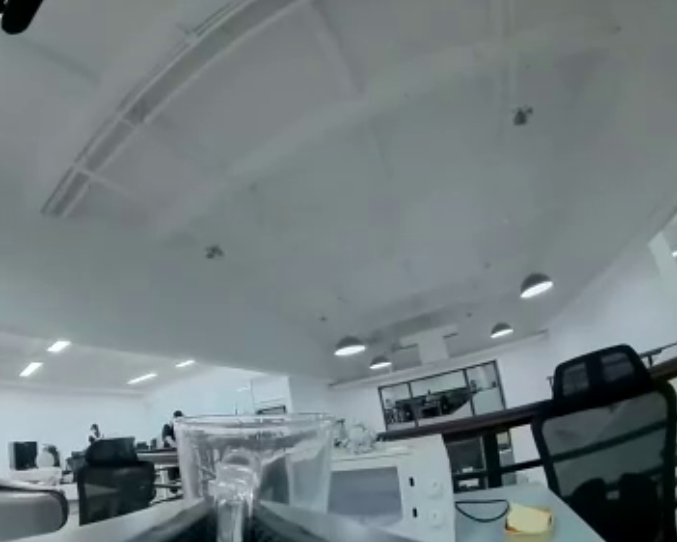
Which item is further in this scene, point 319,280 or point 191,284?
point 319,280

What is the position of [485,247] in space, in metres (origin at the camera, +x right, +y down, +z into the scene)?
(2.612, -0.481, 5.413)

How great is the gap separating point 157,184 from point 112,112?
39.12 inches

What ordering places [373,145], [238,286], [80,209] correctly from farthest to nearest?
[238,286] → [373,145] → [80,209]

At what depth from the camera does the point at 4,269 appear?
1.524 m

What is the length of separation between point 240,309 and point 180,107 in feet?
9.927

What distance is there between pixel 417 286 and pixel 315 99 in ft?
14.165

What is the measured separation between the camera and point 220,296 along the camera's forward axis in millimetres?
4047

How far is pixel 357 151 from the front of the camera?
3.281 m

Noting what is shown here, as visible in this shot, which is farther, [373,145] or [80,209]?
[373,145]

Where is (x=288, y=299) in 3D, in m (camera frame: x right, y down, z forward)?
(-0.899, 0.513, 5.332)

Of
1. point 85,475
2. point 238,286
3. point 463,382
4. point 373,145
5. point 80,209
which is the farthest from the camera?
point 463,382

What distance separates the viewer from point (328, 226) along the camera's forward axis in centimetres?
414.6

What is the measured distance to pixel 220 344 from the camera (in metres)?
3.840

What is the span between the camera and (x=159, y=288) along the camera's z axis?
10.115ft

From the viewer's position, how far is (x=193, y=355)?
3.344 metres

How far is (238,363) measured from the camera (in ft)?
13.543

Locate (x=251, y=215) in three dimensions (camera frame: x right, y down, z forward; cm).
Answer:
(-102.1, -71.3, 353.6)

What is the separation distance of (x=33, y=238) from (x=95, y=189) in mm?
772

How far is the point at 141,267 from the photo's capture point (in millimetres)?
2920

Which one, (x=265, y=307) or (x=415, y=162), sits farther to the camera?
(x=265, y=307)

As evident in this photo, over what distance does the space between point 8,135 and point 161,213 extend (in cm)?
171.0

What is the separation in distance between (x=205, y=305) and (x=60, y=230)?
209.6 centimetres
